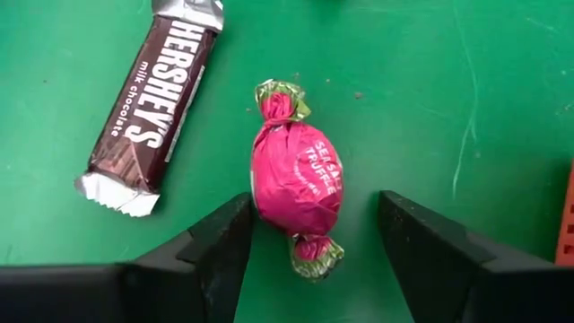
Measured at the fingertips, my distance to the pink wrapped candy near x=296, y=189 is 0.028 m.
